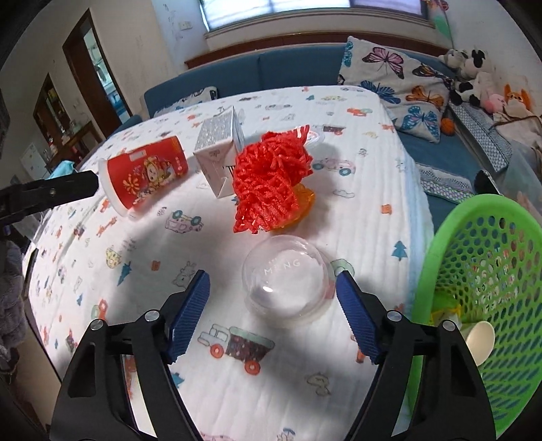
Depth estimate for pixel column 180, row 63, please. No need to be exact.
122 centimeters.

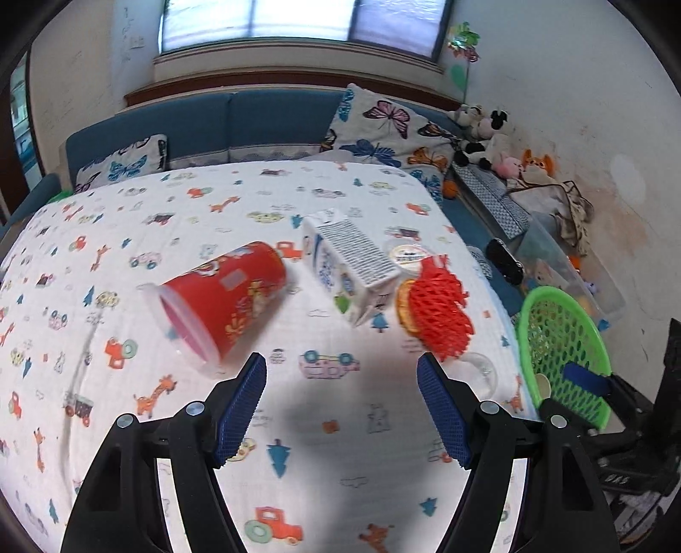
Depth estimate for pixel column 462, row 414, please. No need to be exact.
7 centimeters.

